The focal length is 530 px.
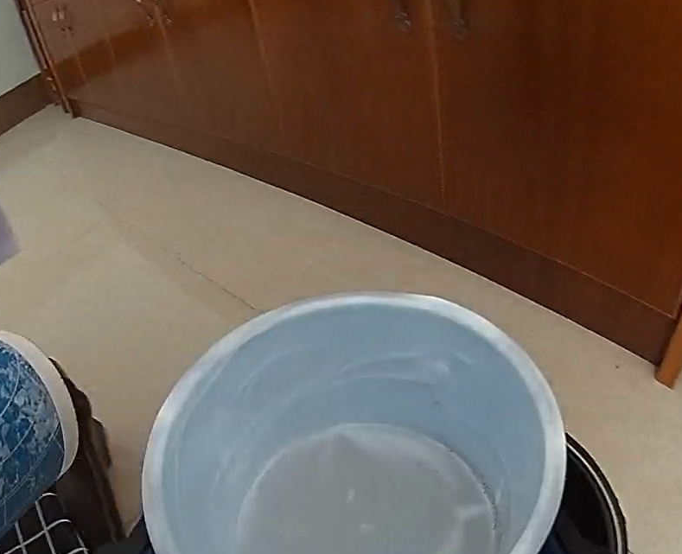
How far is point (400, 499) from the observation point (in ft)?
0.396

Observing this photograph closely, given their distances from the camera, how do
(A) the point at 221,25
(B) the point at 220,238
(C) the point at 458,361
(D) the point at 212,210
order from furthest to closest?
1. (D) the point at 212,210
2. (B) the point at 220,238
3. (A) the point at 221,25
4. (C) the point at 458,361

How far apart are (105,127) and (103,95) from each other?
0.189m

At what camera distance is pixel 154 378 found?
0.808 metres

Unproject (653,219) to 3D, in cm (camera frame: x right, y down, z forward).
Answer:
(36.2, -7.9, 54.4)

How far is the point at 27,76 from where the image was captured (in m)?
2.238

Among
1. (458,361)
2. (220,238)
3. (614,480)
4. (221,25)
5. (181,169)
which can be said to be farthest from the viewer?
(181,169)

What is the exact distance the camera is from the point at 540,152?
622 mm

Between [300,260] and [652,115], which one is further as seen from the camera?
[300,260]

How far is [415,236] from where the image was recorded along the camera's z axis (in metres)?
0.923

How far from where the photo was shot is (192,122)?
4.189ft

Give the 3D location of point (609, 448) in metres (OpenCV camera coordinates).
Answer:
(0.341, 0.208, 0.584)

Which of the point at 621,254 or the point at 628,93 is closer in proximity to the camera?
the point at 628,93

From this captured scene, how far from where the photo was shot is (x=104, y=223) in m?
1.235

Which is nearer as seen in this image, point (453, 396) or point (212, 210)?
point (453, 396)

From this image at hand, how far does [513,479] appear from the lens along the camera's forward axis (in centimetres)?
10.3

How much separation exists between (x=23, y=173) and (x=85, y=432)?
149.4cm

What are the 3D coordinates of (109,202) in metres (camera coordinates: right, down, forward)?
(-0.615, -0.213, 1.319)

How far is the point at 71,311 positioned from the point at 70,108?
1.462m

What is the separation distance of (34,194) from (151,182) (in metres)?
0.528

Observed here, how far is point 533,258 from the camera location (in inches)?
29.13

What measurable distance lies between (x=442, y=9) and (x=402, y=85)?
0.148 m

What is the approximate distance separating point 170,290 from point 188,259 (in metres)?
0.092
